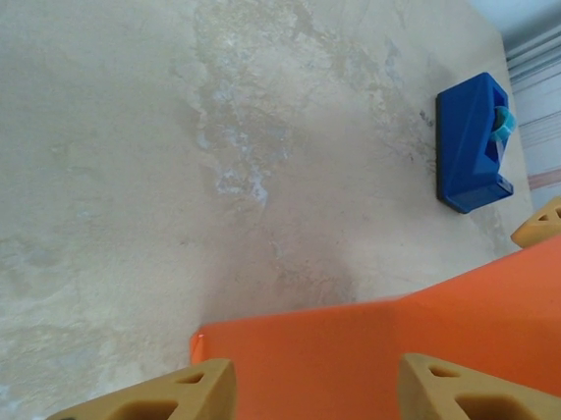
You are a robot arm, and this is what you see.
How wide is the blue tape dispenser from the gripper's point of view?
8.3 centimetres

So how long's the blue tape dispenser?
15.8 centimetres

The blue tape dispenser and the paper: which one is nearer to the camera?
the paper

